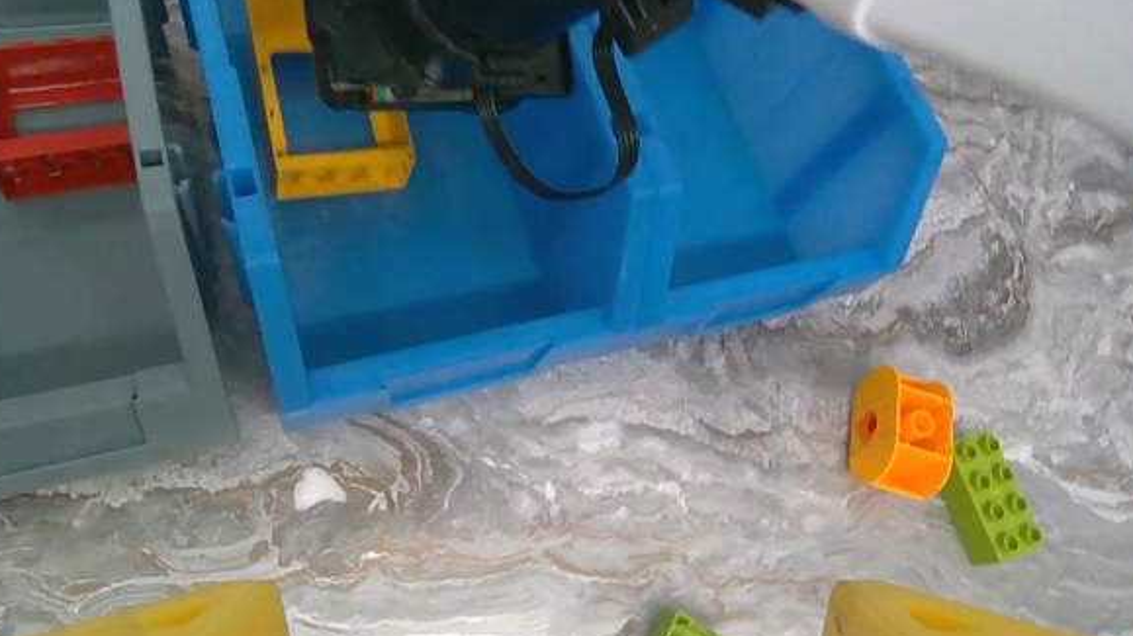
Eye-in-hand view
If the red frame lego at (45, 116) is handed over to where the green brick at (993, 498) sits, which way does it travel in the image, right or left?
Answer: Right.
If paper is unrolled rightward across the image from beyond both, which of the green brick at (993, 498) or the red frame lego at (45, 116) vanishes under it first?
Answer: The red frame lego.
